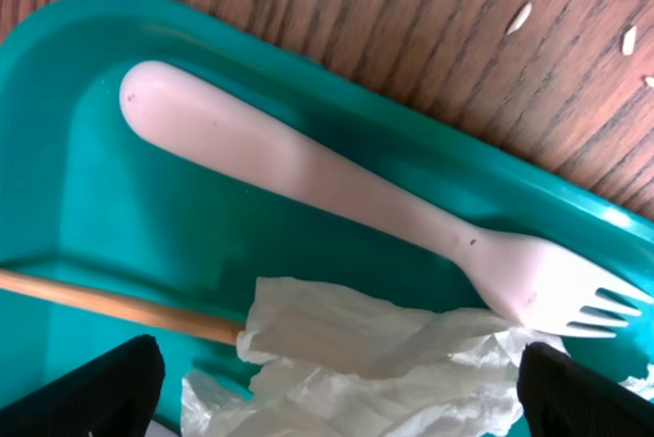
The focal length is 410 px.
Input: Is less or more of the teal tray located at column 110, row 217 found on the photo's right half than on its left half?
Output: less
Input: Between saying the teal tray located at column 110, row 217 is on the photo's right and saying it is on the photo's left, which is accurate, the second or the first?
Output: the second
